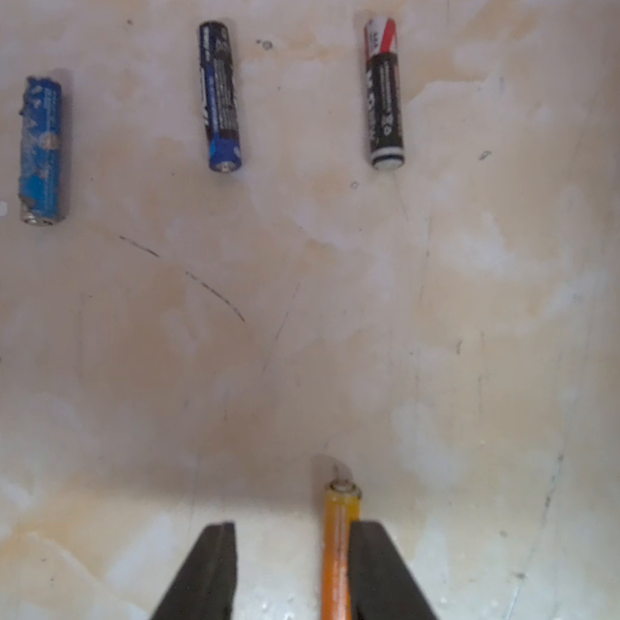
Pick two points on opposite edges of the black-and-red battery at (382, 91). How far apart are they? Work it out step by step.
Real size ≈ 4.4 cm
Edge pixels: (378, 17), (387, 167)
Size in pixels = √((387 - 378)² + (167 - 17)²) = 150 px
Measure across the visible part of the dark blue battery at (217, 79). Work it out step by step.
Real size ≈ 4.5 cm
Edge pixels: (212, 20), (226, 172)
Size in pixels = √((226 - 212)² + (172 - 20)²) = 153 px
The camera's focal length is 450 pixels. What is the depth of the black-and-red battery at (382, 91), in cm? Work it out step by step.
Distance = focal length · real size / size in pixels = 450 · 4.4 / 150 = 13.2 cm
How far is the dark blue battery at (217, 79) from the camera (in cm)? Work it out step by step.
Distance = focal length · real size / size in pixels = 450 · 4.5 / 153 = 13.2 cm
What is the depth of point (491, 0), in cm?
14.8
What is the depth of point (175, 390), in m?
0.141
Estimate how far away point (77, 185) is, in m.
0.148
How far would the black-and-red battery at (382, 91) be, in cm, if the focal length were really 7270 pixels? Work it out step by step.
Distance = focal length · real size / size in pixels = 7270 · 4.4 / 150 = 213.3 cm
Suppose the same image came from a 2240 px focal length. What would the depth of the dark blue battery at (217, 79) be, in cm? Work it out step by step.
Distance = focal length · real size / size in pixels = 2240 · 4.5 / 153 = 65.9 cm
